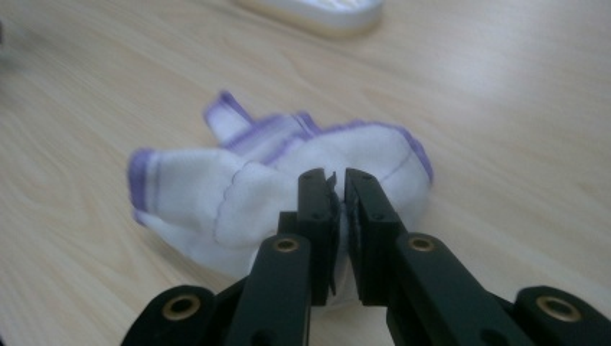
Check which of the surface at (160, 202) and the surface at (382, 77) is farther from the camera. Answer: The surface at (382, 77).
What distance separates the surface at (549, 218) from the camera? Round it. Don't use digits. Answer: Seven inches.
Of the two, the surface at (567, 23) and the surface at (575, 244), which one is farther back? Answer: The surface at (567, 23).
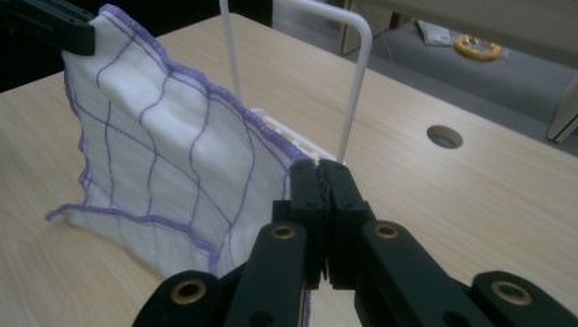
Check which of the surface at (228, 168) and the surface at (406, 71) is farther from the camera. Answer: The surface at (406, 71).
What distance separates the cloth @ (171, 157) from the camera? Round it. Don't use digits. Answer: Eight inches.
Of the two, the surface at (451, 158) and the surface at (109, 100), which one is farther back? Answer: The surface at (451, 158).
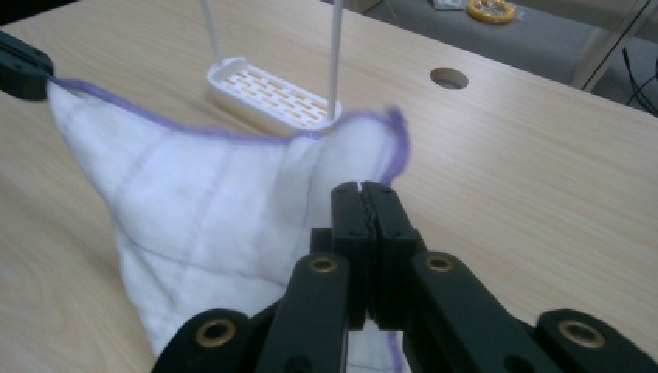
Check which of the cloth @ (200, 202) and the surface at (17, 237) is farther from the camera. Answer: The surface at (17, 237).
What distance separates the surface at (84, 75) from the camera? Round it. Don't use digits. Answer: Sixteen inches.
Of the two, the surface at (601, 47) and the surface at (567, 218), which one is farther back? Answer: The surface at (601, 47).
